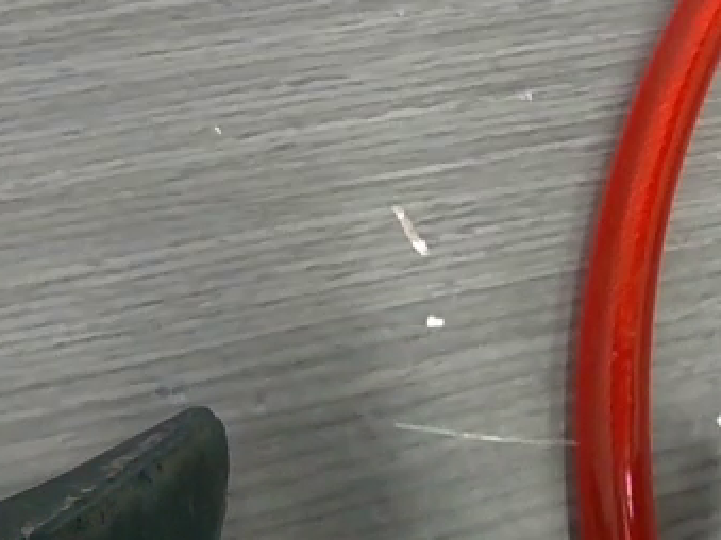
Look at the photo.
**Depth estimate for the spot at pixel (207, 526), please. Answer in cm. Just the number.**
14

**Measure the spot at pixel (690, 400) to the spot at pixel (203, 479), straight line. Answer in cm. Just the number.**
9

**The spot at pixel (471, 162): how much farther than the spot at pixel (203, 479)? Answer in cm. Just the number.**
3

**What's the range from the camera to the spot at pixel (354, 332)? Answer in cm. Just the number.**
17

